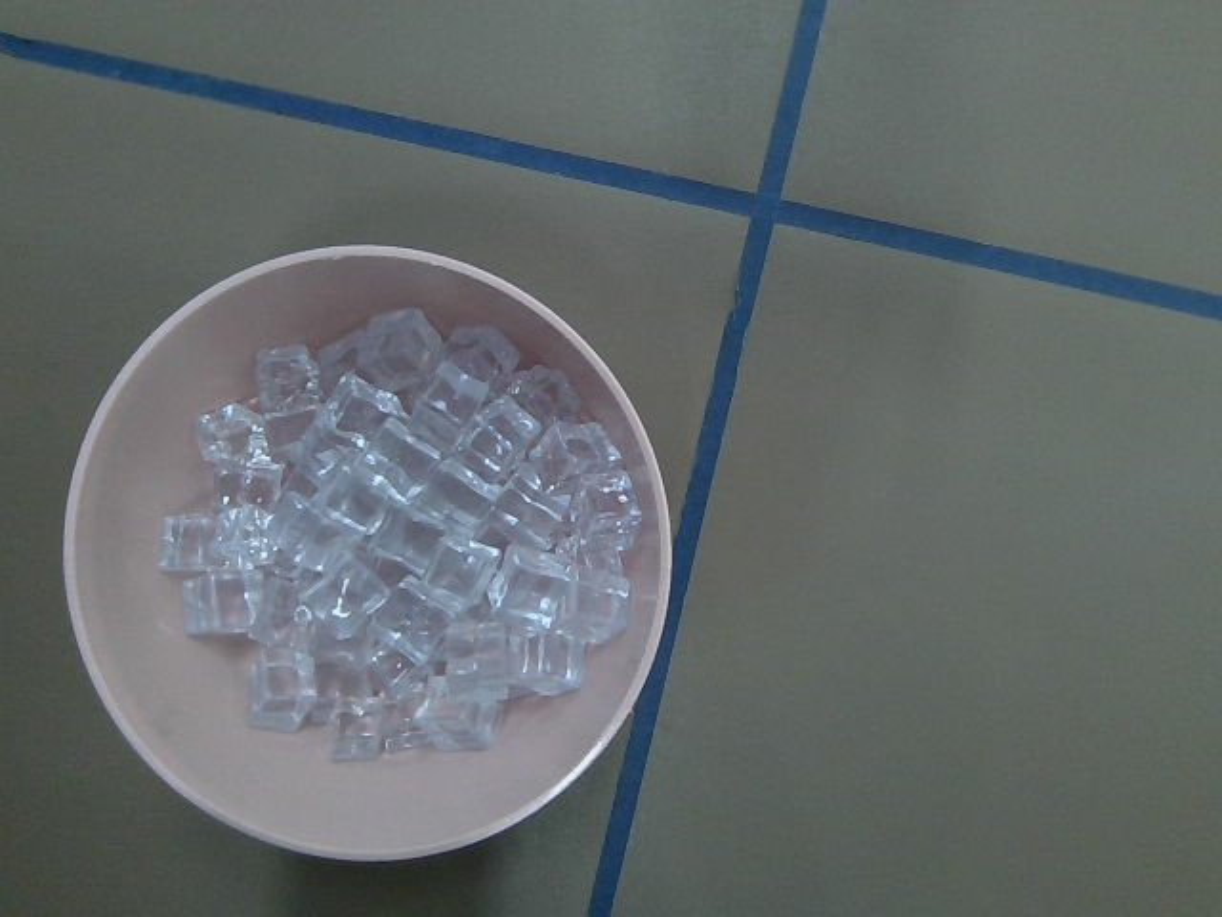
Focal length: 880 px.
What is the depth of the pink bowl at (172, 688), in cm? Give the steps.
Physical size ≈ 20.1 cm
Edges: (366, 247), (366, 858)
Size in the image = 858 − 247 = 611 px
Depth = focal length × physical size / size in the image = 880 × 20.1 / 611 = 28.9 cm
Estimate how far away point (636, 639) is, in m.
0.31
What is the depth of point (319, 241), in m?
0.39
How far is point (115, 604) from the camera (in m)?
0.31
